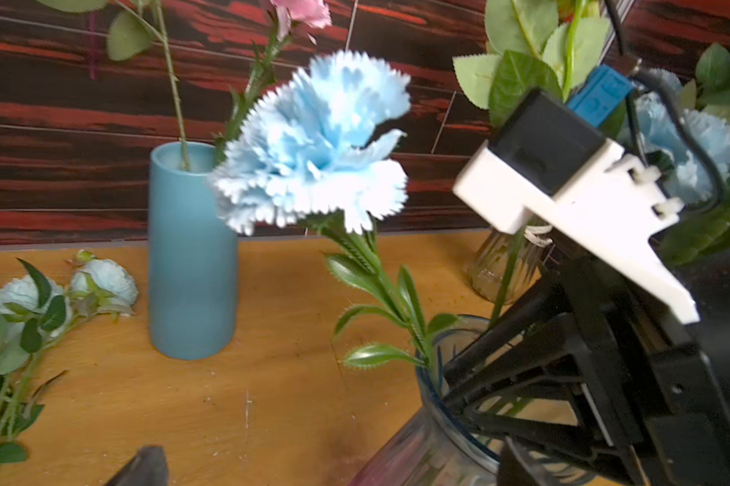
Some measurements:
**Of the two upright gridlines in a rule-of-thirds overlay, which one, left or right, is closer to the blue vase?**
left

**Someone directly behind the camera, looking where it looks, wants to face the blue vase. Should they turn right or left?**
left

